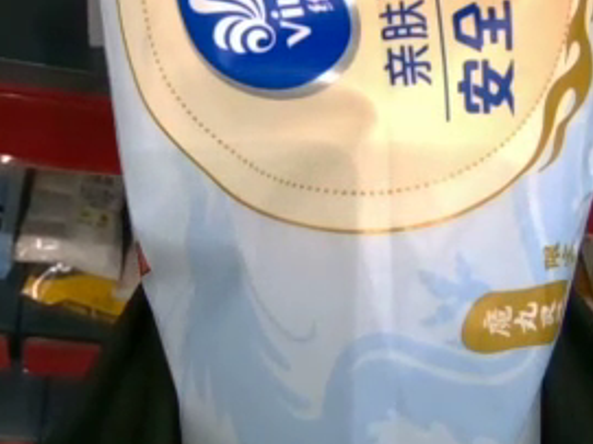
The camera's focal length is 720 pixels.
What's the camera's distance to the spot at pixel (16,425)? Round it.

101 centimetres

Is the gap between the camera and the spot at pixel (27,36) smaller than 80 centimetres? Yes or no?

yes

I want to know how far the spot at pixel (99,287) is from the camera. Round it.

71 centimetres

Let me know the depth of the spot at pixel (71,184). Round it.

73 centimetres

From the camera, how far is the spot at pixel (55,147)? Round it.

34 centimetres

